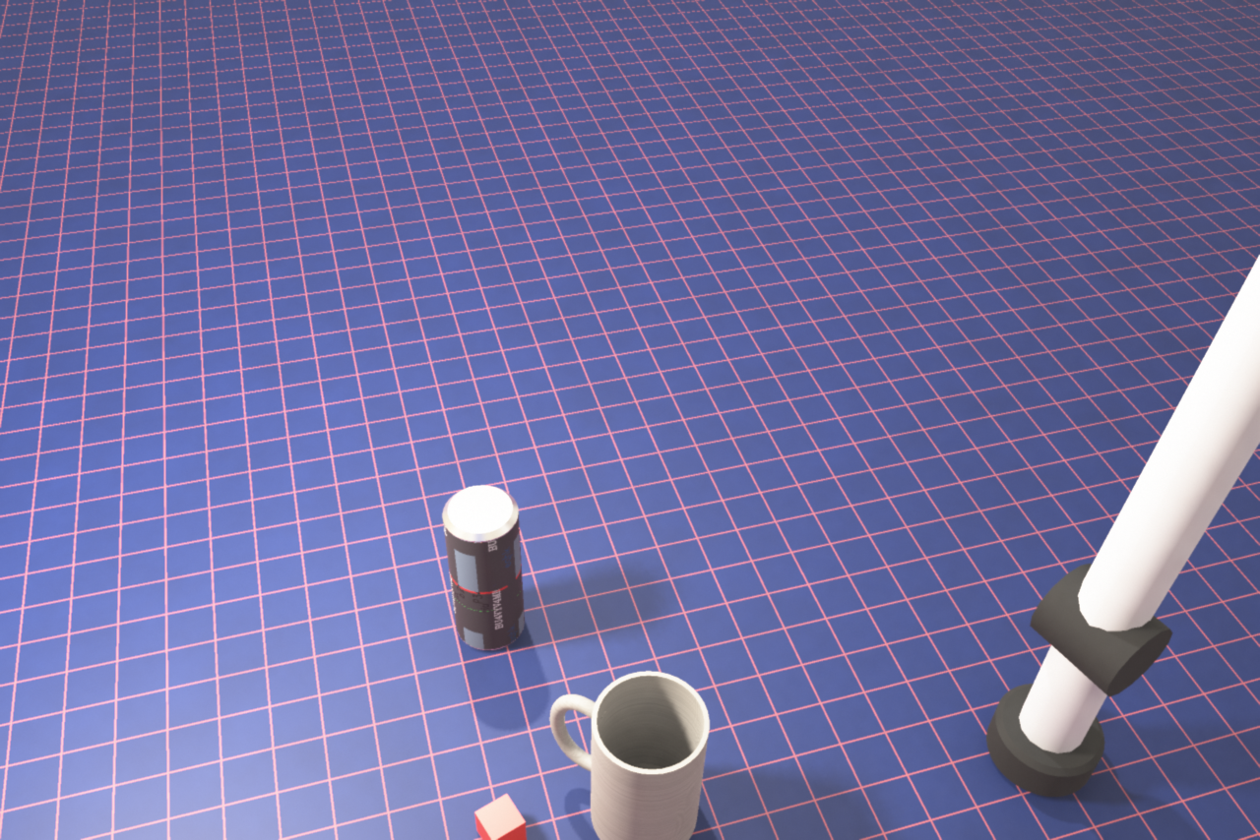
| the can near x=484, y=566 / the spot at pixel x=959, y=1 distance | 1382 millimetres |
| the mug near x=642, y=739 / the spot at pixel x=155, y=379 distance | 612 millimetres |
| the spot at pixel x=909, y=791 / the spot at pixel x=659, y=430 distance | 398 millimetres |
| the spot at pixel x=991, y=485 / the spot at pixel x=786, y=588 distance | 230 millimetres |
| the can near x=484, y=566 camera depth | 811 millimetres |
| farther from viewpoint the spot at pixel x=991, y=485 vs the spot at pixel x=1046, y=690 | the spot at pixel x=991, y=485 |
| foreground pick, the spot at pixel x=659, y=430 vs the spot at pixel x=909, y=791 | the spot at pixel x=909, y=791 |
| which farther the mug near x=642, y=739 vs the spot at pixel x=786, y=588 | the spot at pixel x=786, y=588 |
